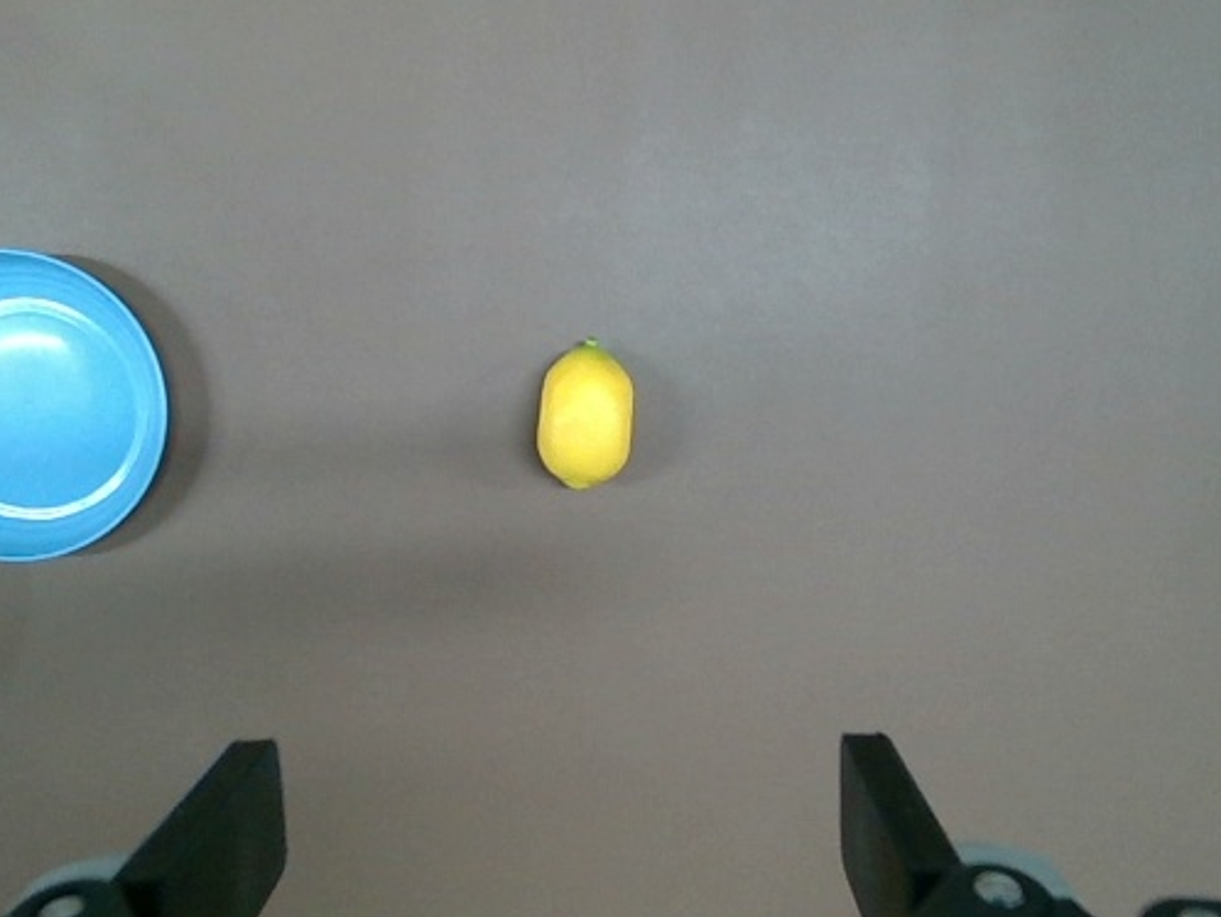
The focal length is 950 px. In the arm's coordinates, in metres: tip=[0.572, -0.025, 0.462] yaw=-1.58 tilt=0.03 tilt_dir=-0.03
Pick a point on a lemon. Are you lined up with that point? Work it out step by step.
Lemon: pixel (584, 405)
Going straight down, the gripper lands at: (601, 447)
Error right in the image ~ -0.009 m
Error up in the image ~ 0.025 m
Image right, in the arm's axes = (cos(yaw), sin(yaw)) = (cos(-1.58), sin(-1.58)) = (-0.009, -1.000)
Image up, in the arm's axes = (-sin(yaw), cos(yaw)) = (1.000, -0.009)
Move = error right * image right + error up * image up = -0.009 * (-0.009, -1.000) + 0.025 * (1.000, -0.009) = (0.025, 0.009) m
New position = tip + move = (0.572, -0.025) + (0.025, 0.009) = (0.597, -0.016) m
Distance to move = sqrt(0.025**2 + 0.009**2) = 0.027 m
Lined up (within 0.02 m)? 0.027 >= 0.02, so no
